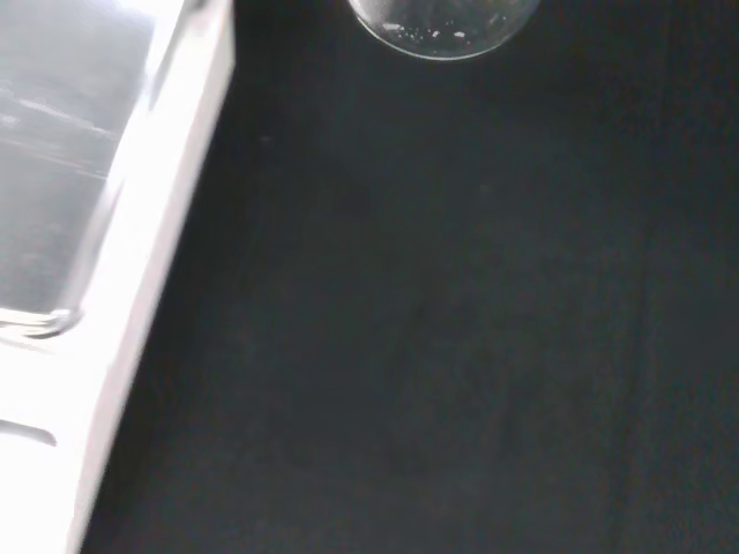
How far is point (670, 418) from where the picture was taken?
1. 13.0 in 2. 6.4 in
1. 13.0 in
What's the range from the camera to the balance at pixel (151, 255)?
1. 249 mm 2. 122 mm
1. 249 mm
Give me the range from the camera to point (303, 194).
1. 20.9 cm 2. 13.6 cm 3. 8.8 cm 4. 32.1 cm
4. 32.1 cm
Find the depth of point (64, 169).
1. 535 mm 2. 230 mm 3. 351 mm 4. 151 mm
2. 230 mm
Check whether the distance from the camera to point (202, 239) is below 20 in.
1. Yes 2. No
1. Yes
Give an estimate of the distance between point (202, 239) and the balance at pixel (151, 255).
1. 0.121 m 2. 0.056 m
2. 0.056 m
